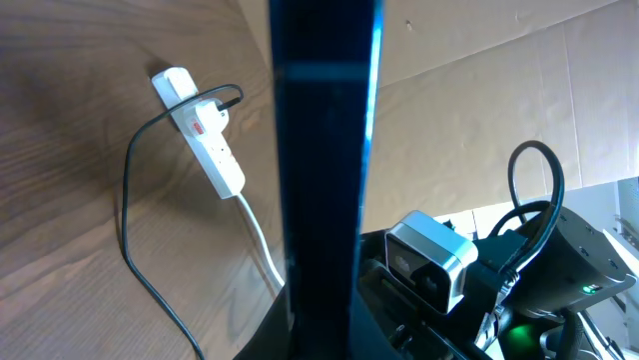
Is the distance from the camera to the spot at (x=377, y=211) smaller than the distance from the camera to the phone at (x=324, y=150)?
no
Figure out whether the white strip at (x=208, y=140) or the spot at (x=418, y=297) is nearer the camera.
the spot at (x=418, y=297)
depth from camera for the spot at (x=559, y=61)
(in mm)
about 691 mm
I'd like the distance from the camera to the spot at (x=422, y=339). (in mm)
about 181 mm
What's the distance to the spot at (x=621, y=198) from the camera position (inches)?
about 127.8 in
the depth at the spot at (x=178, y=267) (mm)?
about 401 mm
